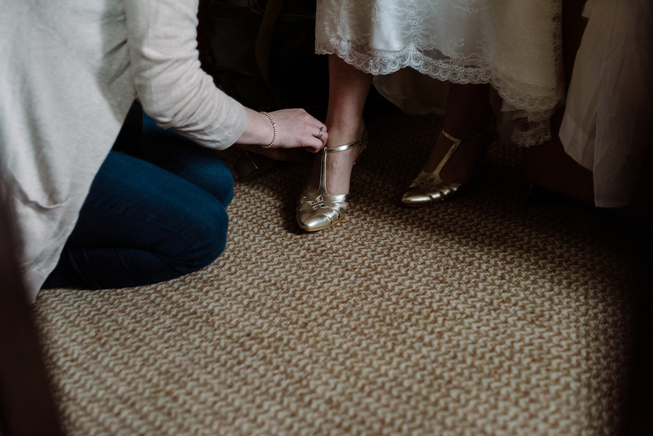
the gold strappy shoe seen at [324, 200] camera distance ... 123 centimeters
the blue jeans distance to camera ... 103 centimeters
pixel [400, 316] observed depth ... 104 centimeters
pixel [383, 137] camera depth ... 151 centimeters
